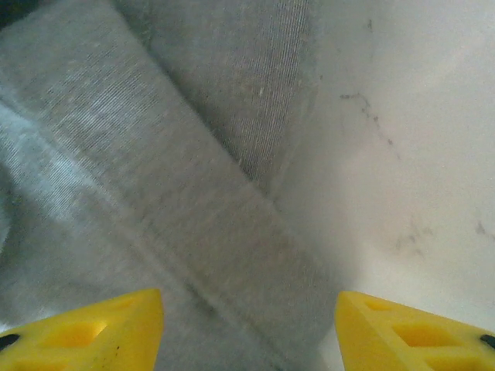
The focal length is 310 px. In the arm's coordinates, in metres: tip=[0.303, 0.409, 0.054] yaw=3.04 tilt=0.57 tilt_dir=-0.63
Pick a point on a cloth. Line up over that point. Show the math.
Cloth: pixel (78, 100)
Spot straight below the gripper: (275, 281)
Error right in the image ≈ -0.044 m
Error up in the image ≈ 0.062 m
Image right, in the arm's axes = (cos(yaw), sin(yaw)) = (cos(3.04), sin(3.04)) = (-0.995, 0.101)
Image up, in the arm's axes = (-sin(yaw), cos(yaw)) = (-0.101, -0.995)
Move = error right · image right + error up · image up = -0.044 · (-0.995, 0.101) + 0.062 · (-0.101, -0.995) = (0.038, -0.066) m
Goal = tip + move = (0.303, 0.409) + (0.038, -0.066) = (0.341, 0.343) m
Length of the move = √(0.038² + (-0.066)²) = 0.076 m
Lined up already (within 0.02 m)? 0.076 ≥ 0.02, so no
